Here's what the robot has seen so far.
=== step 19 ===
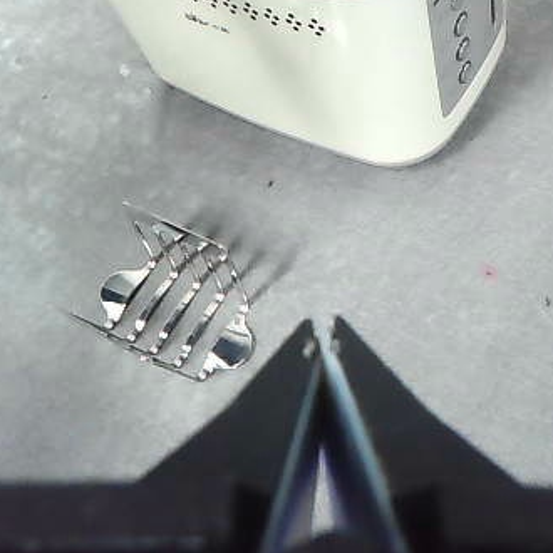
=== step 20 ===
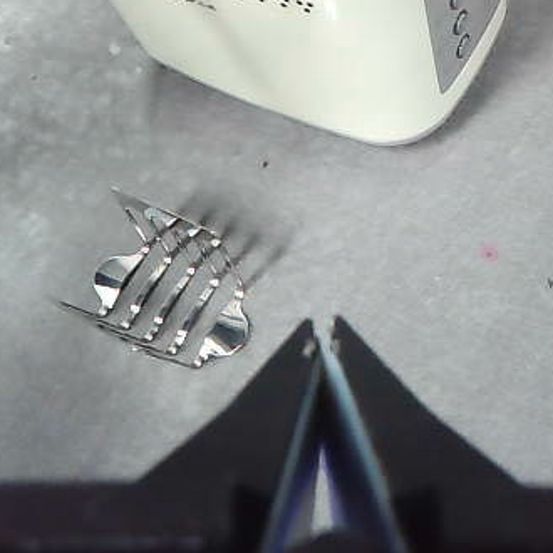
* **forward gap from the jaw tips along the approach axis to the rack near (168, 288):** 12.3 inches
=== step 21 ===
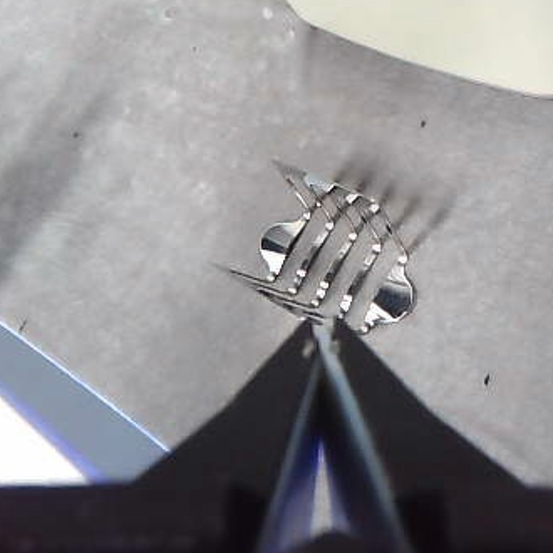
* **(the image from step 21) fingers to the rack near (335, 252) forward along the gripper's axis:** 12.5 inches
